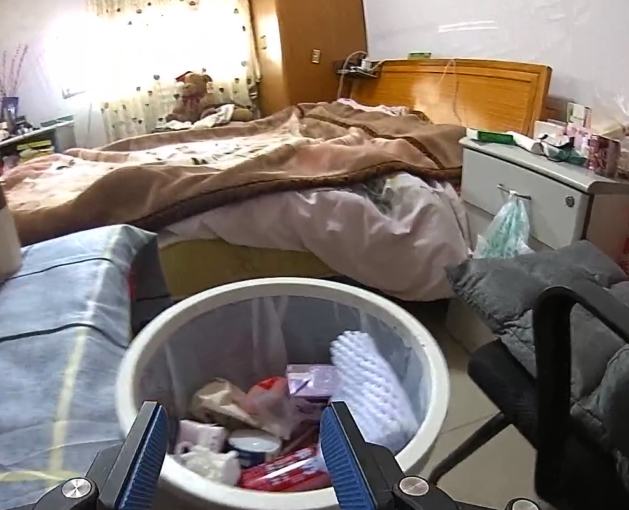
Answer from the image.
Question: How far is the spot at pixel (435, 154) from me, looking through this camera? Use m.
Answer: 1.103

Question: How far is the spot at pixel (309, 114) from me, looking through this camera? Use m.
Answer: 1.977

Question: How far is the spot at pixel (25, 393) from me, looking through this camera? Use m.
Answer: 0.222

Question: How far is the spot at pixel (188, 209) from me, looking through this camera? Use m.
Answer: 0.809

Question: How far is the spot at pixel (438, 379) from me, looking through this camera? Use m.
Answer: 0.257

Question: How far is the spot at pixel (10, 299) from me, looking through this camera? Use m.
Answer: 0.355

